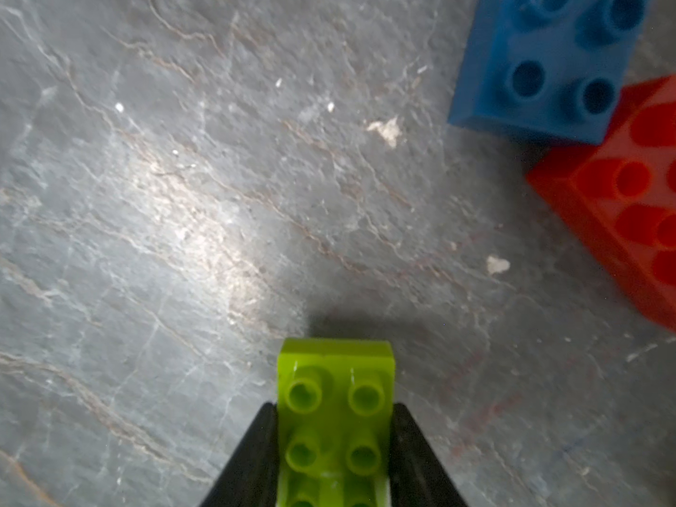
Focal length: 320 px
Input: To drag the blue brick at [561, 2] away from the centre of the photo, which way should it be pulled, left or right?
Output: right
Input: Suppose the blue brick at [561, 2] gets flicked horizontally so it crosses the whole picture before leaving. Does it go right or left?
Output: left
